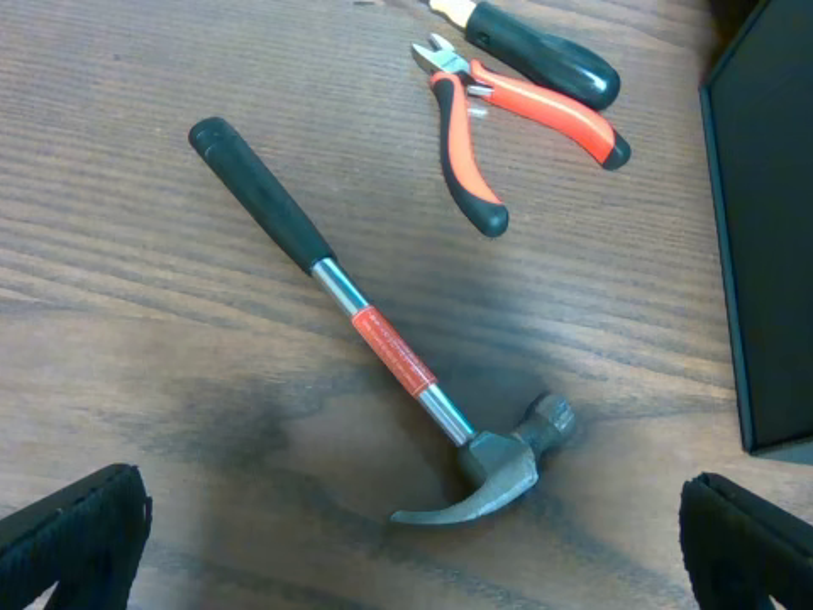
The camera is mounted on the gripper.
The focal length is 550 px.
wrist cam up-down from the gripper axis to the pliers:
Up: 56 millimetres
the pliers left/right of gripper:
Right
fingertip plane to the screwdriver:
196 millimetres
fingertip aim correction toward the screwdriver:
Right: 59 millimetres; up: 63 millimetres
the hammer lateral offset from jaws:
Right: 25 millimetres
